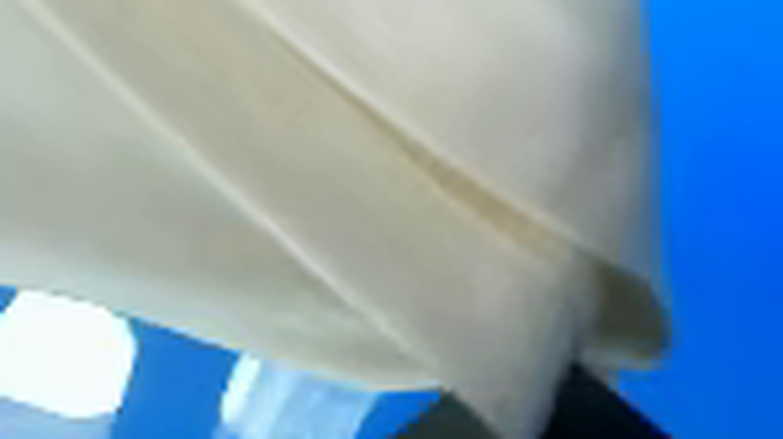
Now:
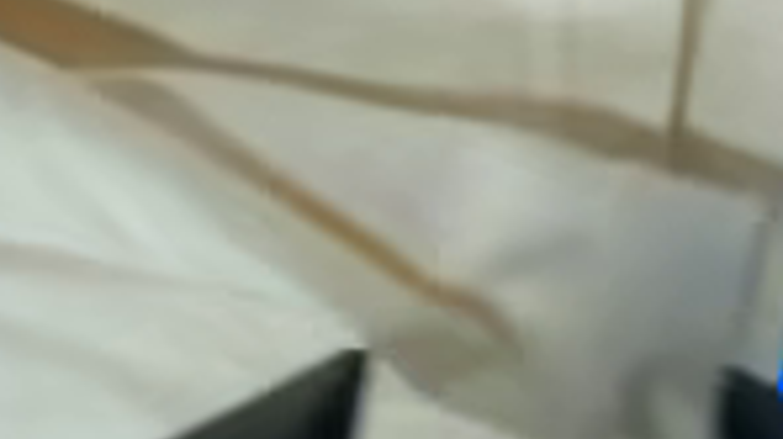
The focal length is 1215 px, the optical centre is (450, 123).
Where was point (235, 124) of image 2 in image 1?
out of view
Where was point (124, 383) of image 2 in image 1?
out of view
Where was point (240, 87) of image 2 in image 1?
out of view
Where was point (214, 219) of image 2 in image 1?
out of view
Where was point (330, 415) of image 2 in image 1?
on the gripper
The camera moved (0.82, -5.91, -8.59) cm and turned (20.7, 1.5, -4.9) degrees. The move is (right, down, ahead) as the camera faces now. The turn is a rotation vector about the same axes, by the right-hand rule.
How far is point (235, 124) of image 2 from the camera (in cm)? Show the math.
In image 1: out of view, so can't triangulate
Depth ≈ 20.1 cm
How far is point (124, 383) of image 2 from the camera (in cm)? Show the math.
In image 1: out of view, so can't triangulate
Depth ≈ 21.7 cm
